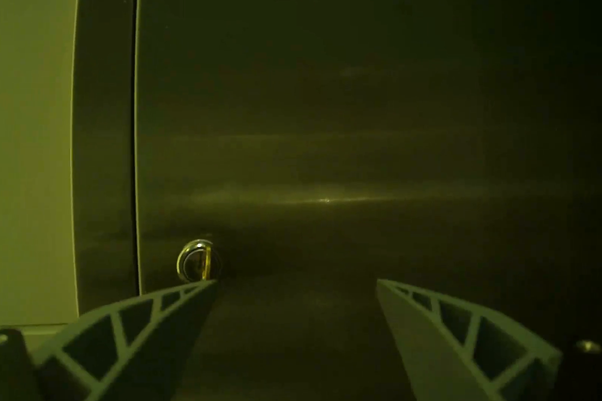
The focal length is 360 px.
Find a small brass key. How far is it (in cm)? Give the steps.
Pixel: (201, 265)
Edges: (176, 264), (217, 256)
Apparent span = √((217 − 176)² + (264 − 256)²) = 42 px
Real span ≈ 1.8 cm
Depth = focal length × real span ÷ apparent span = 360 × 1.8 ÷ 42 = 15.4 cm
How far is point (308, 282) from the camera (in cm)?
17.7
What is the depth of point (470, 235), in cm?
20.9
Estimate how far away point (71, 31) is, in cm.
14.8
